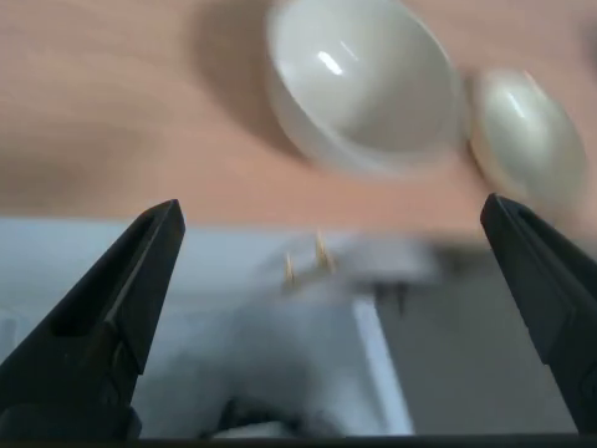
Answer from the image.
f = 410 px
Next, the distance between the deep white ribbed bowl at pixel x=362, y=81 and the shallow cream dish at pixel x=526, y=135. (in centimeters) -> 17.4 centimeters
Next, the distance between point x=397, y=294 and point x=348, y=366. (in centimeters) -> 33.7 centimeters
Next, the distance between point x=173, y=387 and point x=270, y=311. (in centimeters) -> 28.4 centimeters
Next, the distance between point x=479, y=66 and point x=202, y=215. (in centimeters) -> 28.4 centimeters
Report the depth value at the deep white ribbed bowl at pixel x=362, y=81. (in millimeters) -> 306 millimeters
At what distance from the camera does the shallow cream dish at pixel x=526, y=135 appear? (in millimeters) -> 366 millimeters
